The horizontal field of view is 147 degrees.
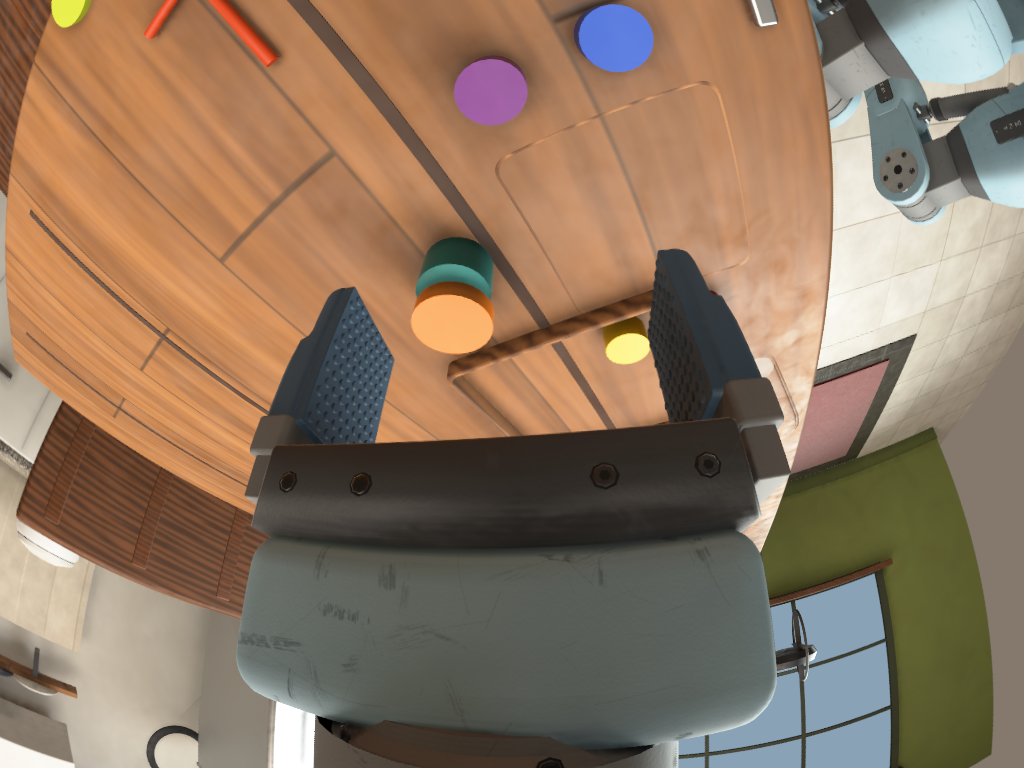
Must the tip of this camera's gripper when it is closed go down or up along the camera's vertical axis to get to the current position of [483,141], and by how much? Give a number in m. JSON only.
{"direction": "up", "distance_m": 0.098}

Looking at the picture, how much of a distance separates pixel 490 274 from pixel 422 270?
3.9cm

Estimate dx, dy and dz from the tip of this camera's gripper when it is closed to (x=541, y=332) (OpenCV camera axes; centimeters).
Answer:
(2.2, -1.2, 15.2)

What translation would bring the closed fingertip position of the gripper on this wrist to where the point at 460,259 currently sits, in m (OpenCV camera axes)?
(-0.027, -0.043, 0.081)

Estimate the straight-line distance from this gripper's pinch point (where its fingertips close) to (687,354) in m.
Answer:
0.06

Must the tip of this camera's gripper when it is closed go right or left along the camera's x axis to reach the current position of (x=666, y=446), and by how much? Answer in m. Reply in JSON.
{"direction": "right", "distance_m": 0.027}

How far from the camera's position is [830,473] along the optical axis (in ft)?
8.12

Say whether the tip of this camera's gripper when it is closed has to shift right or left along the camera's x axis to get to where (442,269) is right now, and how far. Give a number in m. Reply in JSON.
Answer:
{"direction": "left", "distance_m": 0.037}

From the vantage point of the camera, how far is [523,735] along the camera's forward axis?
0.04 m

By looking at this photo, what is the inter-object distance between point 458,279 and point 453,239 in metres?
0.03

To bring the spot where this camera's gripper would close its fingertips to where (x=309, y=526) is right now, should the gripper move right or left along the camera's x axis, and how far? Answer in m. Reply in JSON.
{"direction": "left", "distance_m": 0.036}

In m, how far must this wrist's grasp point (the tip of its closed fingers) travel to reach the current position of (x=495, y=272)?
0.12

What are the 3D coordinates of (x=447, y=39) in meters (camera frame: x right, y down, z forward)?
(-0.029, -0.156, 0.132)

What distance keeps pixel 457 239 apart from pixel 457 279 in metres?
0.03

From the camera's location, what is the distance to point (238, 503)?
0.69 meters

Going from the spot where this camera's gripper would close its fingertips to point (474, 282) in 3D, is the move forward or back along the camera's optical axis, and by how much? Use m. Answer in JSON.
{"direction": "forward", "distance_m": 0.088}

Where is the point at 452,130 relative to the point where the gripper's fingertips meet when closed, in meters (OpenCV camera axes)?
(-0.029, -0.102, 0.042)

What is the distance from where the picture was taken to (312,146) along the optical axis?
171 mm

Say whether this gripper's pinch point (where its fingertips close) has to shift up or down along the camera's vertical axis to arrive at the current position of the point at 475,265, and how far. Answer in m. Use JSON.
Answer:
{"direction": "up", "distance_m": 0.041}

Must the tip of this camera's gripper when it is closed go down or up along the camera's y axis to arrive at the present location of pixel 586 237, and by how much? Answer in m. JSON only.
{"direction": "up", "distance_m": 0.062}
